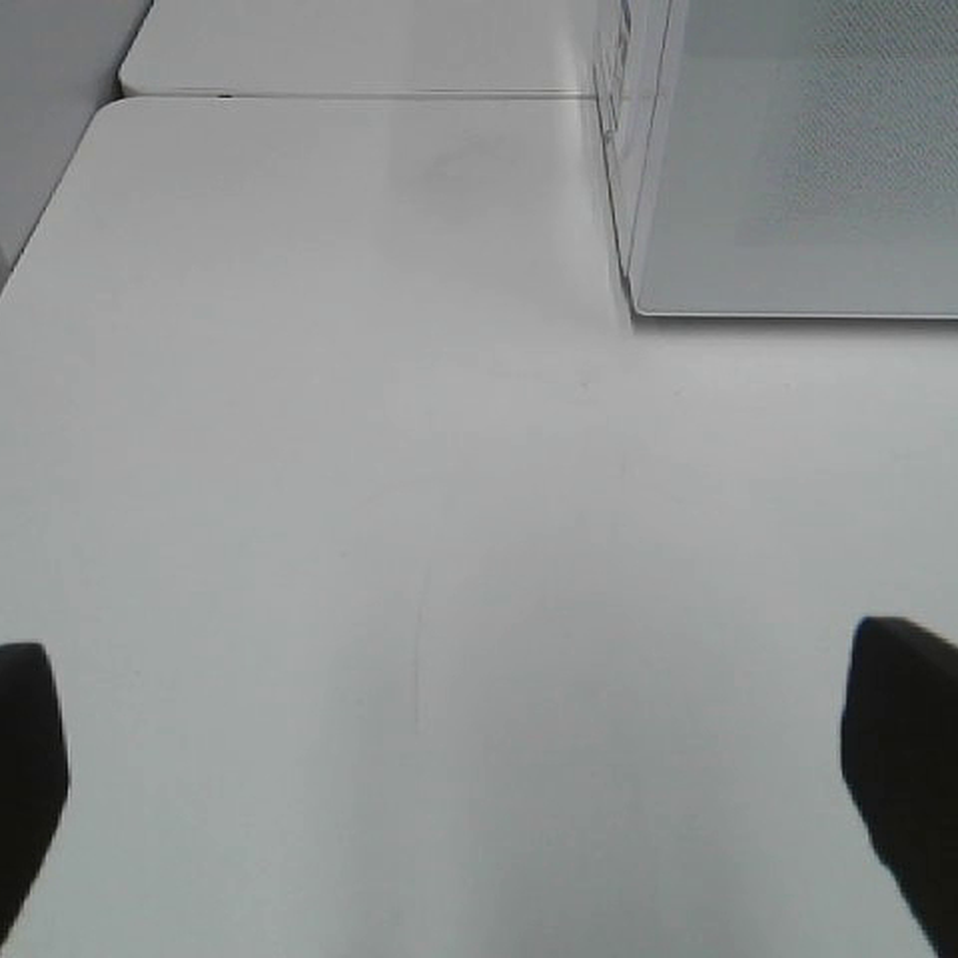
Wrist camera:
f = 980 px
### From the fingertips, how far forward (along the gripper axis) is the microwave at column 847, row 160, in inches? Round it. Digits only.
14

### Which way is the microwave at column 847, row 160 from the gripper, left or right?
right

